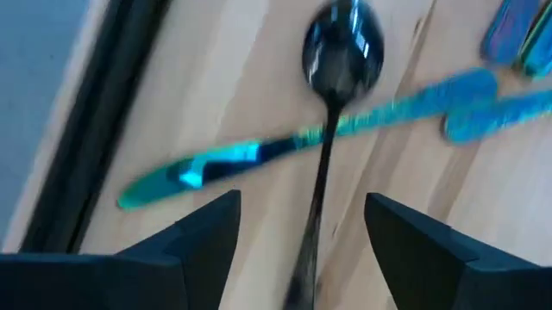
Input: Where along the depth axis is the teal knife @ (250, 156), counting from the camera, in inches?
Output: 6.6 inches
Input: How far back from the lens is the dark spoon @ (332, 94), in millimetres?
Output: 160 millimetres
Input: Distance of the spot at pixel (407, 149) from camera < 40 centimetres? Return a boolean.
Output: true
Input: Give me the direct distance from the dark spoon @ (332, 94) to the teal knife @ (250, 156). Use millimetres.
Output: 60 millimetres
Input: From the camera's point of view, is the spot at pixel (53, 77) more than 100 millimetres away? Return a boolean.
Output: true
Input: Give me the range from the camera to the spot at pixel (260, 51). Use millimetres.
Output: 166 millimetres
